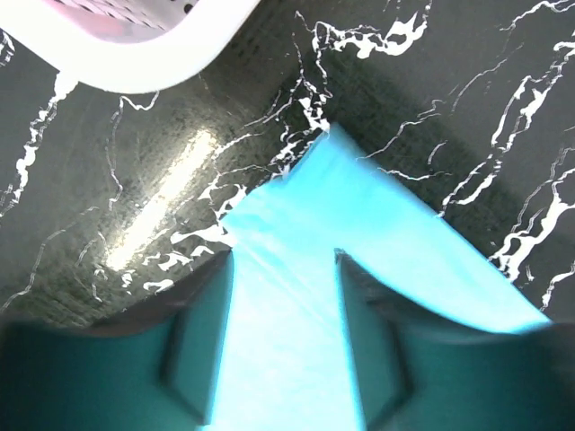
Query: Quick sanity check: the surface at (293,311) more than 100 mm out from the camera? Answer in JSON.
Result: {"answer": true}
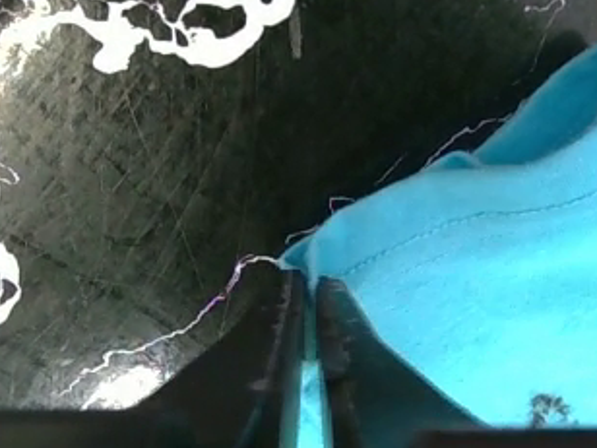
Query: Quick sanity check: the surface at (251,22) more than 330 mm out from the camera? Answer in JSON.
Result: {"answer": false}
